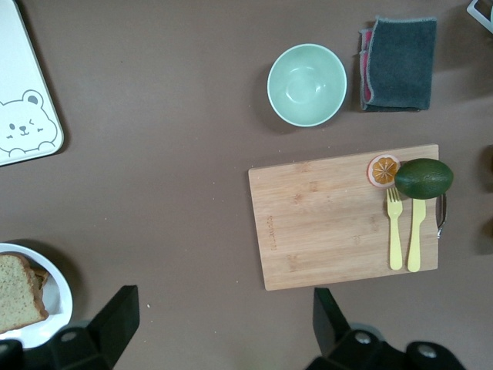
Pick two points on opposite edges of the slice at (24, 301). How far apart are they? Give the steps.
True size ≈ 12.3 cm
Edge pixels: (24, 257), (24, 326)
Apparent size = 326 − 257 = 69 px
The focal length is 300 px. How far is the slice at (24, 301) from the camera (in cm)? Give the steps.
Depth = focal length × true size ÷ apparent size = 300 × 12.3 ÷ 69 = 53.5 cm
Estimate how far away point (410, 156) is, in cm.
50.9
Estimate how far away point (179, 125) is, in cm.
51.8
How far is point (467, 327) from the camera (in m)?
0.596
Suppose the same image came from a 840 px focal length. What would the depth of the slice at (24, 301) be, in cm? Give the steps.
Depth = focal length × true size ÷ apparent size = 840 × 12.3 ÷ 69 = 149.7 cm
